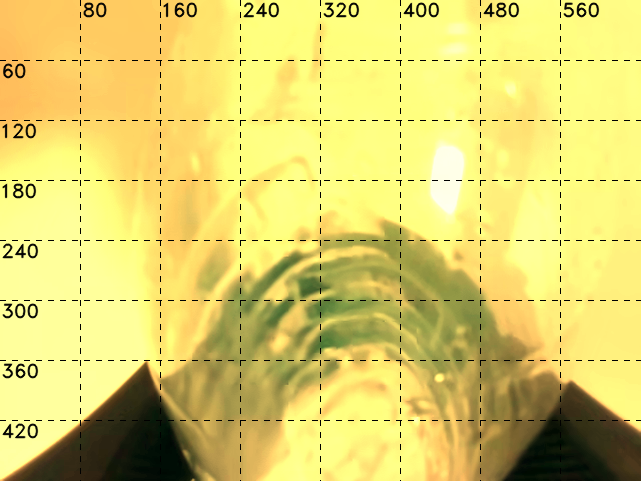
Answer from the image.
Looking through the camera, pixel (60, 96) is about 19 centimeters away.
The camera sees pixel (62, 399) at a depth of 19 centimeters.
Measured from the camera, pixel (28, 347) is 19 centimeters away.
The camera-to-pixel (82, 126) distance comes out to 19 centimeters.
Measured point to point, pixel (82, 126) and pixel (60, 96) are 1 centimeter apart.
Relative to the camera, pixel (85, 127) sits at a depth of 19 centimeters.
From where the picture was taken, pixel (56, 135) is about 19 centimeters away.
